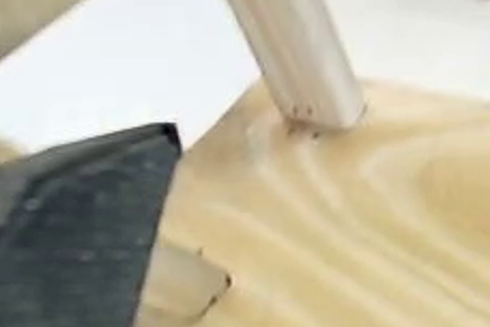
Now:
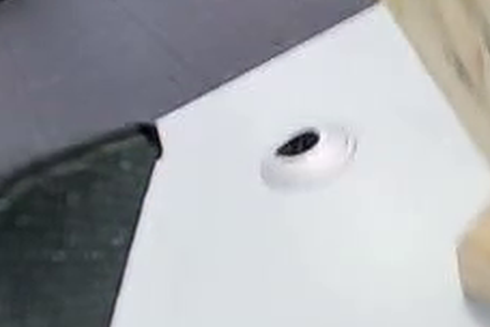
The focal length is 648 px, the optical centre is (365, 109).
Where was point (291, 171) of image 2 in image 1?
out of view
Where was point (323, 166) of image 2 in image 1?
out of view
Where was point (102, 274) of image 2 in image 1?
on the gripper
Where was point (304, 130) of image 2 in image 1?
out of view
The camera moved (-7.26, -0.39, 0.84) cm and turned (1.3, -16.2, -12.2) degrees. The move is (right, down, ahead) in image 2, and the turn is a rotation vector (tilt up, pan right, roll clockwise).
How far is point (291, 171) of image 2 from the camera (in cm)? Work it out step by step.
In image 1: out of view, so can't triangulate
Estimated depth ~ 38.0 cm
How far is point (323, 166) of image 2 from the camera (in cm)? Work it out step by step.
In image 1: out of view, so can't triangulate
Estimated depth ~ 37.6 cm
